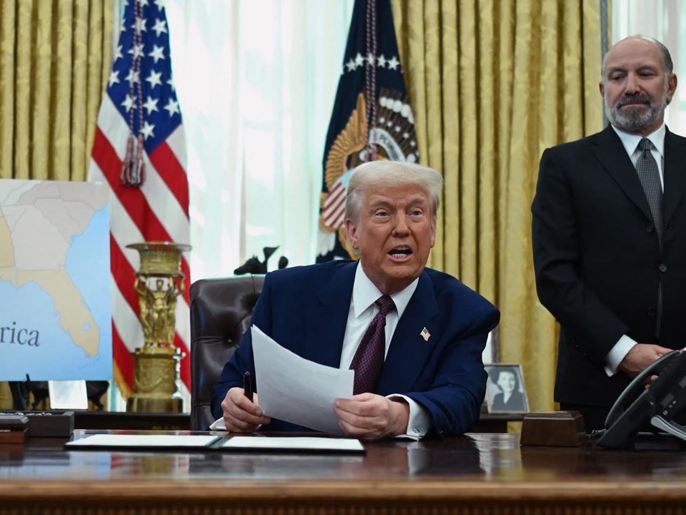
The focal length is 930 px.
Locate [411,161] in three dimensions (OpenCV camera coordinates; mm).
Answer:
(356, -496, 4804)

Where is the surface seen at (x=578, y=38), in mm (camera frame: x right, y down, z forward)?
(1235, -1149, 4861)

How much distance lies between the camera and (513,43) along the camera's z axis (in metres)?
4.89

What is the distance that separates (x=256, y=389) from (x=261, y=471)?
2.38 feet

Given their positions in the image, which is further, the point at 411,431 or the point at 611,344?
the point at 611,344

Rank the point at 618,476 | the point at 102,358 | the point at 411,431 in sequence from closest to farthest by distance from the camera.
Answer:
1. the point at 618,476
2. the point at 411,431
3. the point at 102,358

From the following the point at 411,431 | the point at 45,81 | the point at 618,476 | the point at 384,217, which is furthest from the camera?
the point at 45,81

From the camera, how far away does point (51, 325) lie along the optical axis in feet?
12.5

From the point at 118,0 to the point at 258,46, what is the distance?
2.43 ft

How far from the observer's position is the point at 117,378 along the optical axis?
4.58 metres

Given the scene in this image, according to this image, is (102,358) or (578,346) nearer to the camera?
(578,346)

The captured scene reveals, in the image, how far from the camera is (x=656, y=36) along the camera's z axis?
193 inches

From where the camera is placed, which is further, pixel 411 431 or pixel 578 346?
pixel 578 346

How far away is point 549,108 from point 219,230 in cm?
182

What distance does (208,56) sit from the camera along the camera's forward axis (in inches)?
192

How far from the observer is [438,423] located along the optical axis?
6.40 ft

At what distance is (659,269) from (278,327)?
46.5 inches

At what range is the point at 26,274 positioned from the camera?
12.6 ft

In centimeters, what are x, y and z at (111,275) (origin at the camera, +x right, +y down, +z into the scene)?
(-109, 9, 442)

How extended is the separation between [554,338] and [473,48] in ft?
5.11

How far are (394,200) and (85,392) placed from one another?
2.80m

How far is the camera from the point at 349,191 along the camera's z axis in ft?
7.79

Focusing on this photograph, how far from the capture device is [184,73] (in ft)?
16.0
